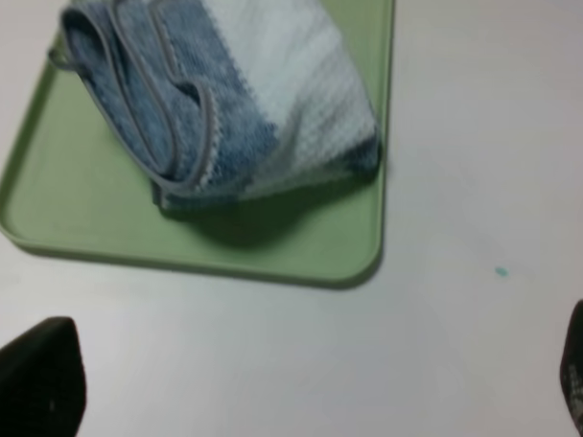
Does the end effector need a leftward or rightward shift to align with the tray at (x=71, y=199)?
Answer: Pretty sure it's left.
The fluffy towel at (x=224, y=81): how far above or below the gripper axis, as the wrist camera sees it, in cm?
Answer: You need 0.3 centimeters up.
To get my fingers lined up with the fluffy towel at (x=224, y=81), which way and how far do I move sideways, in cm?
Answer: My estimate is 5.1 centimeters left.
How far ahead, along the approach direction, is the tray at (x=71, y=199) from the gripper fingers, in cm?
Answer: 28.1 centimeters forward.
